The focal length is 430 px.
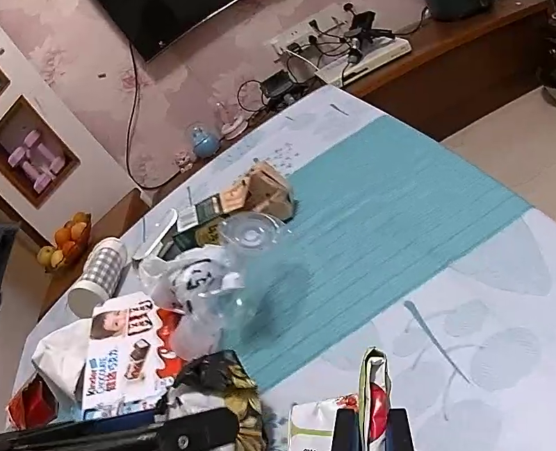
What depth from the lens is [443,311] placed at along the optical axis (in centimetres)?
21.3

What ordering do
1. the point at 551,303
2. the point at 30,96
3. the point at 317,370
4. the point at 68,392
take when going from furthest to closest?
1. the point at 30,96
2. the point at 68,392
3. the point at 317,370
4. the point at 551,303

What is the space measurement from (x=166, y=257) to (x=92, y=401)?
141mm

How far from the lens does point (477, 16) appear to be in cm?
145.0

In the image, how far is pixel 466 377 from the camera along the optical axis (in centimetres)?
17.7

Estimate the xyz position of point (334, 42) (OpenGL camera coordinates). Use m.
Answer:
(0.196, 0.763, -1.651)

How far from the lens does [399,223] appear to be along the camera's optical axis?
0.945 ft

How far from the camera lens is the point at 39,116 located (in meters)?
1.454

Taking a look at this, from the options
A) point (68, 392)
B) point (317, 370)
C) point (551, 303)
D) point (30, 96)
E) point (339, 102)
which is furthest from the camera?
point (30, 96)

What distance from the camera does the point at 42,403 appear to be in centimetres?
40.4

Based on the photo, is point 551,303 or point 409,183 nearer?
point 551,303

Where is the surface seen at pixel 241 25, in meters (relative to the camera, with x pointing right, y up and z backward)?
(-0.178, 0.806, -1.587)

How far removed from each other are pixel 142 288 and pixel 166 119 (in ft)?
4.423

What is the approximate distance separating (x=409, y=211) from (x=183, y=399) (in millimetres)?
193

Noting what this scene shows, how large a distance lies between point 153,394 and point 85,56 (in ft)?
5.255

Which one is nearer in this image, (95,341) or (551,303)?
(551,303)

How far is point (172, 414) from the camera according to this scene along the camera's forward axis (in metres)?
0.200

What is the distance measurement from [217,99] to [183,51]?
253 mm

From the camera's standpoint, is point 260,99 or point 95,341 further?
point 260,99

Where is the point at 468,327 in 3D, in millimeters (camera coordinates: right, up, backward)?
(96, -50, -196)

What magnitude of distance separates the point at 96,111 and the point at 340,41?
1.002 metres

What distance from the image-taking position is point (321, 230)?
337 millimetres

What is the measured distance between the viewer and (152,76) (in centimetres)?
159.6
